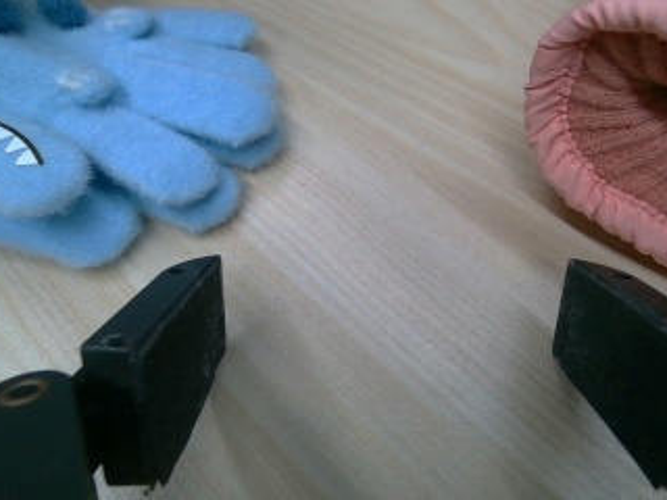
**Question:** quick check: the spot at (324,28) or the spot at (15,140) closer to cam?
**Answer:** the spot at (15,140)

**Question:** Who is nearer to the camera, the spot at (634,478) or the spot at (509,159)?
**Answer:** the spot at (634,478)

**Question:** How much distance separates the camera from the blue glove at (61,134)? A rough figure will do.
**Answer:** approx. 11cm

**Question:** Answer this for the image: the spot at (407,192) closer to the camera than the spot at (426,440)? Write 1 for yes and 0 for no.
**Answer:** 0

